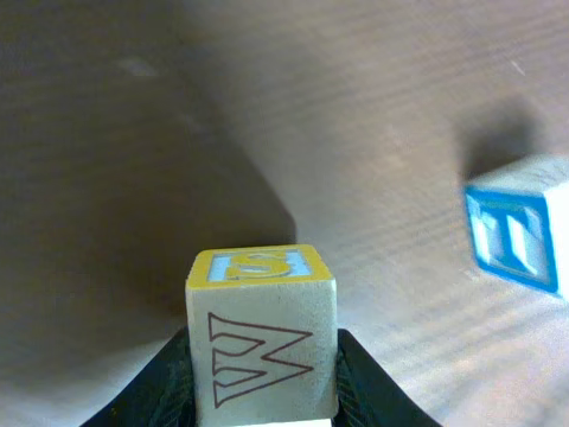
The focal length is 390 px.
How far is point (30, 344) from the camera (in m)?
0.094
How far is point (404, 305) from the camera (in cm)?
12.4
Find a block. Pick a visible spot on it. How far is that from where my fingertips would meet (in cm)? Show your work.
Where the fingertips would meet: at (258, 350), depth ≈ 9.5 cm
Block: at (261, 290), depth ≈ 7.8 cm
Forward = object depth − fingertip depth = 7.8 − 9.5 = -1.7 cm
Right of the fingertips ≈ 0.1 cm
Down from the fingertips ≈ -1.8 cm
Straight-line distance = √(forward² + right² + down²) = √((-1.7)² + 0.1² + (-1.8)²) = 2.5 cm
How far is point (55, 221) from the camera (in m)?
0.092
